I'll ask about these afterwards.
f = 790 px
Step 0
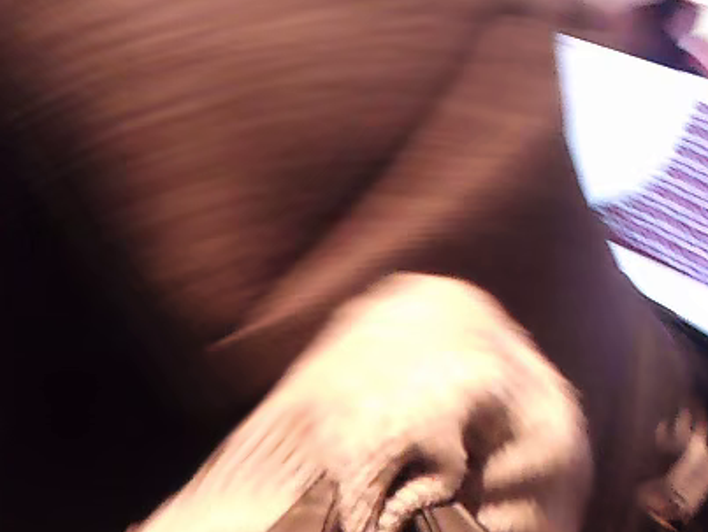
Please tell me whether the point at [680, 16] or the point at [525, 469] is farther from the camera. It would be the point at [680, 16].
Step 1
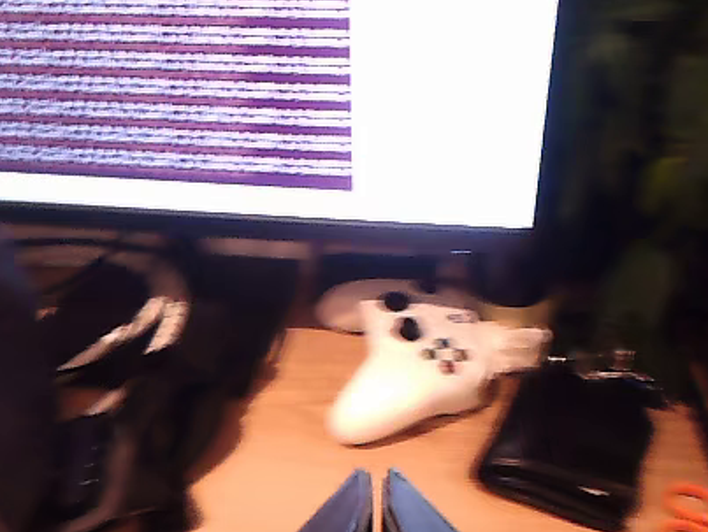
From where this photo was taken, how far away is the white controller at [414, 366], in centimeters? 49.6 cm, roughly.
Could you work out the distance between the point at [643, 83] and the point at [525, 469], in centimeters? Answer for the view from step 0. 48.3 cm
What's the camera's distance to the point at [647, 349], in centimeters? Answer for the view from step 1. The depth is 49.7 cm.
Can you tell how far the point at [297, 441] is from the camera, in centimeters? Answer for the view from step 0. Somewhere near 11.9 cm.
